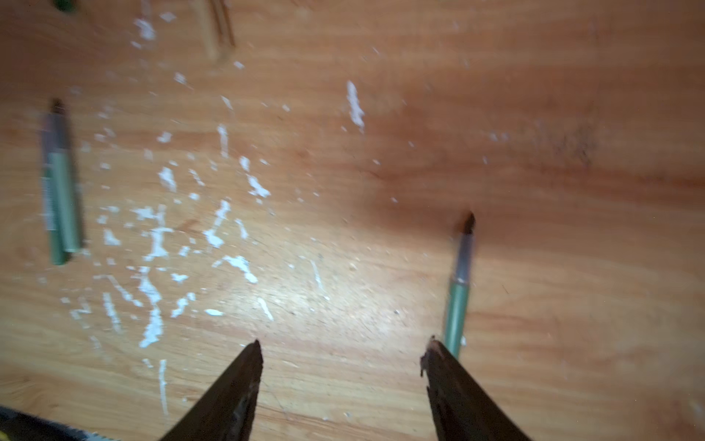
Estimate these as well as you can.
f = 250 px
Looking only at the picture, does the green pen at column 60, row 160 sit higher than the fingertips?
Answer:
yes
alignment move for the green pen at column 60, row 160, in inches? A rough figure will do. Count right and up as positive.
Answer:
[-10, 1]
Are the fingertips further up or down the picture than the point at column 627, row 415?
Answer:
up
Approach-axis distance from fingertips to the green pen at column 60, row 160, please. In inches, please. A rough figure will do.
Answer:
6
